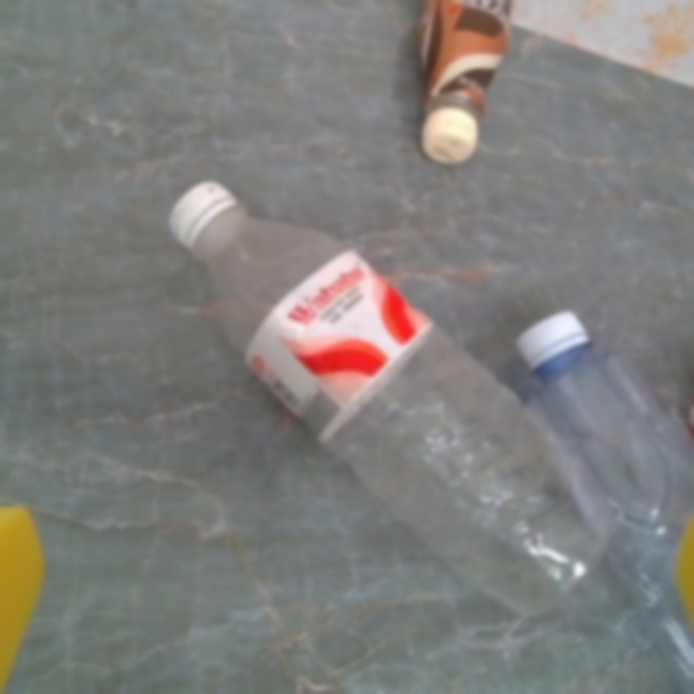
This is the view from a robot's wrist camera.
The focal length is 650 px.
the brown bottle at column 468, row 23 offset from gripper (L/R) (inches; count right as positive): 2.6
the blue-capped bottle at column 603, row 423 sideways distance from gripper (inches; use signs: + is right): 4.9
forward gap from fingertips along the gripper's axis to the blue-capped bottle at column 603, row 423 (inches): 7.9
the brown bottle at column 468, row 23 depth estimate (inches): 15.6
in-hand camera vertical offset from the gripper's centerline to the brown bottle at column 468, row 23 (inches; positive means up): 2.2
